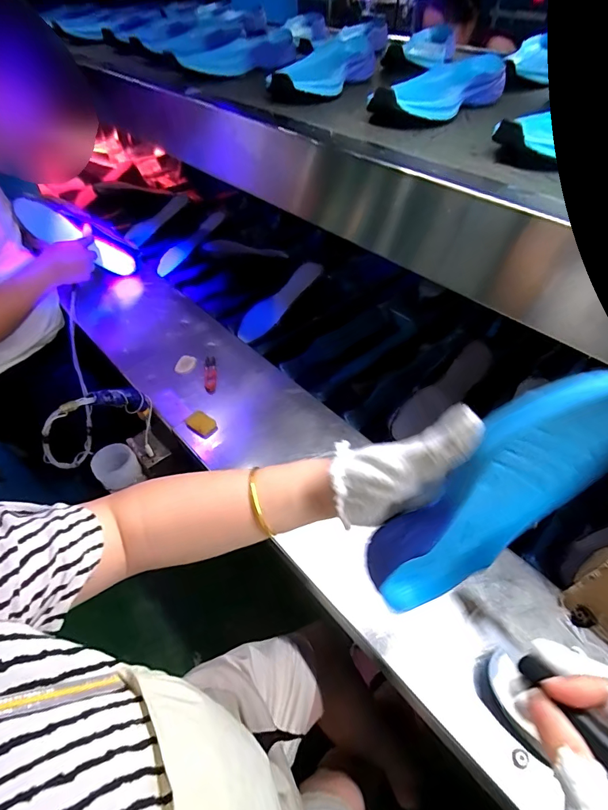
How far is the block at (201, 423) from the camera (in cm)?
70.4
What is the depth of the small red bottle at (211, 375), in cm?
78.4
